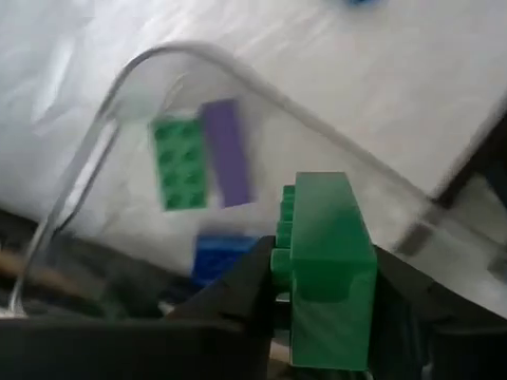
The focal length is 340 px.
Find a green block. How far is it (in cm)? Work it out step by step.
Position in the image: (179, 138)
Endpoints: (175, 119), (187, 208)
Size in pixels = sqrt((187 - 175)**2 + (208 - 119)**2) = 90 px
Real size ~ 6.1 cm
Depth = focal length * real size / size in pixels = 340 * 6.1 / 90 = 23.0 cm
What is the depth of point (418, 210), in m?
0.30
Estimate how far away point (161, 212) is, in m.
0.27
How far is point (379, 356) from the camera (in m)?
0.08
